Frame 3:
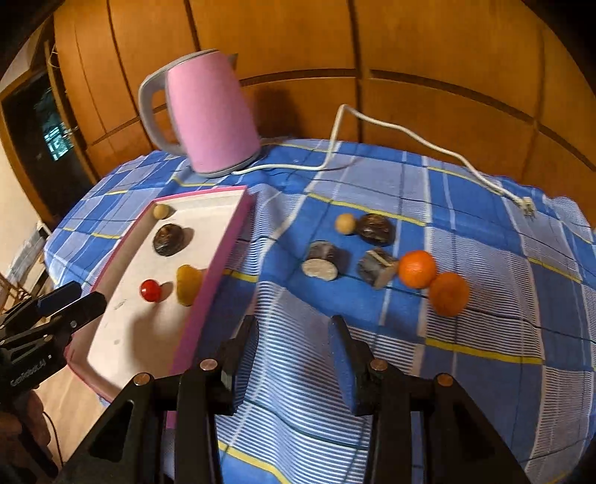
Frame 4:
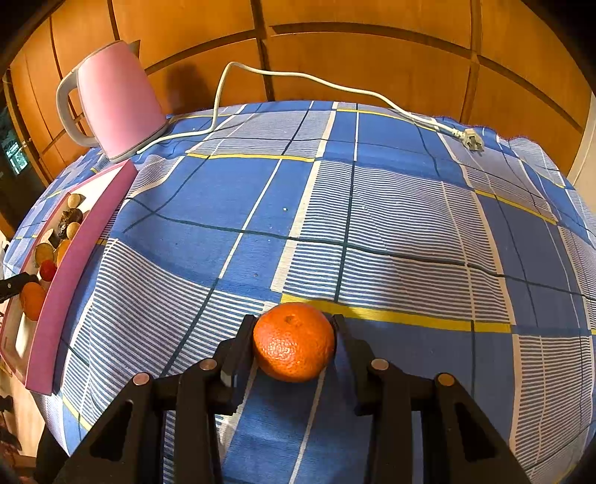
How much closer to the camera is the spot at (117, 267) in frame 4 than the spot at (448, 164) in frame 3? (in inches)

8.0 inches.

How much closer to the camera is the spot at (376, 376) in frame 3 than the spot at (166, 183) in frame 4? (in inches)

6.1 inches.

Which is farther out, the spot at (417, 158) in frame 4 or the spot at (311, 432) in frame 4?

The spot at (417, 158) in frame 4.

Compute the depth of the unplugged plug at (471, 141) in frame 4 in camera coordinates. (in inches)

9.0 inches.

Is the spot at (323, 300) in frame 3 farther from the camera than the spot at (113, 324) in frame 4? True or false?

True.

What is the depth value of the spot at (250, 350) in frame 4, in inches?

3.7 inches.

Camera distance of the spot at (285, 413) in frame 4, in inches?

3.8 inches.

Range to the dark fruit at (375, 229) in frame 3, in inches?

9.3 inches.

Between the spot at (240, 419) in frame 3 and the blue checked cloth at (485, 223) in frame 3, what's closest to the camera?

The spot at (240, 419) in frame 3.

